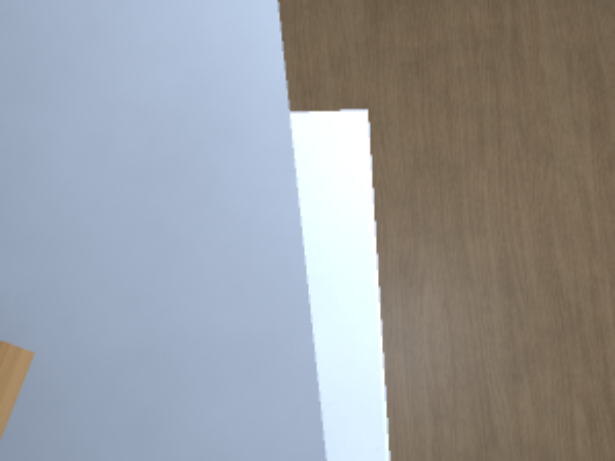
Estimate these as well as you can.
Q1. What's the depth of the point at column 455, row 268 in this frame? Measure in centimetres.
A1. Close to 120.0 centimetres.

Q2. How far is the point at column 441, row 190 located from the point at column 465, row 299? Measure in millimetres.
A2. It comes to 218 millimetres.

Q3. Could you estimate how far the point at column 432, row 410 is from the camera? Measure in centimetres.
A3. It's about 110.9 centimetres away.

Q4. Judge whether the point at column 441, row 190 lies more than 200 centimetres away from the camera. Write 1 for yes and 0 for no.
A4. 0

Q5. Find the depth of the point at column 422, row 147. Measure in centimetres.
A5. The point at column 422, row 147 sits about 128.1 centimetres away.

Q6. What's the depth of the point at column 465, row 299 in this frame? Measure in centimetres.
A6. Roughly 118.0 centimetres from the viewpoint.

